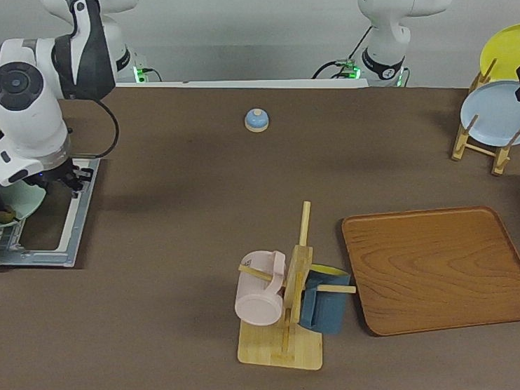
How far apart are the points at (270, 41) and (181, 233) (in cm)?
117.0
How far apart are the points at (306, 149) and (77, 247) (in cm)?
59.6
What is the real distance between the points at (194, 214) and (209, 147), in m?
0.199
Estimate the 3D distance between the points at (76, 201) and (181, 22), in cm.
105.8
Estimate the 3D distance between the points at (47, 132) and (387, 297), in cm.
70.9
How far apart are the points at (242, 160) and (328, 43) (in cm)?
104.0
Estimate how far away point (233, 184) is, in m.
1.051
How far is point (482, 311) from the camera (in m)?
0.875
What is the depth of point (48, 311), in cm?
86.5
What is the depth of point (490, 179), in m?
1.071
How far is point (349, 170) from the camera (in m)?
1.080
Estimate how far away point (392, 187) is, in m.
1.049
